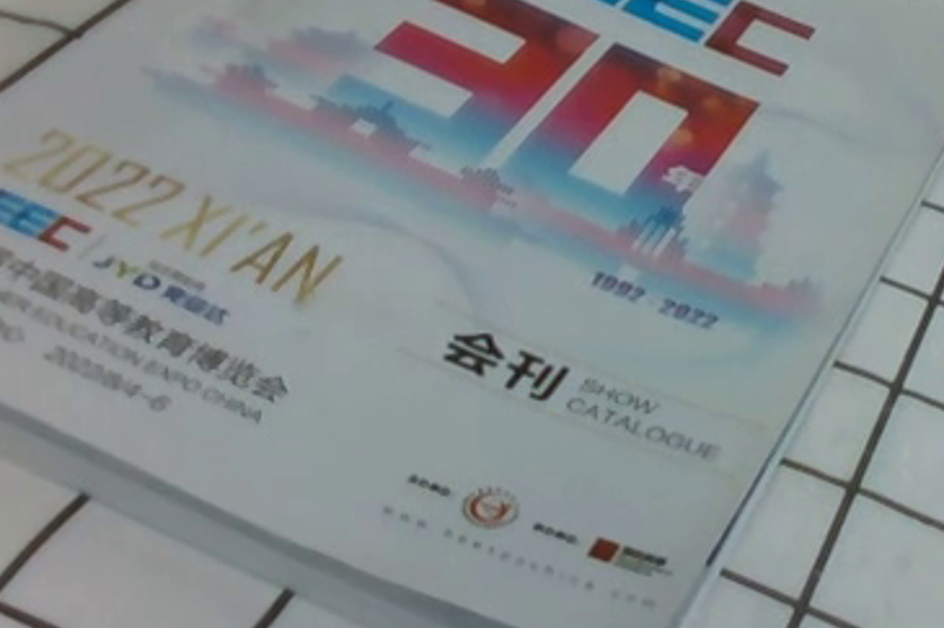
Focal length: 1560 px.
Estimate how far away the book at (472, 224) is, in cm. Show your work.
Physical size: about 20.8 cm
Opposite edges: (82, 39), (818, 388)
Size in pixels = sqrt((818 - 82)^2 + (388 - 39)^2) = 815 px
Depth = focal length * physical size / size in pixels = 1560 * 20.8 / 815 = 39.8 cm
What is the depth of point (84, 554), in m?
0.311
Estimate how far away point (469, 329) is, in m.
0.359
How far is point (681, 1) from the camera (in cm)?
47.3
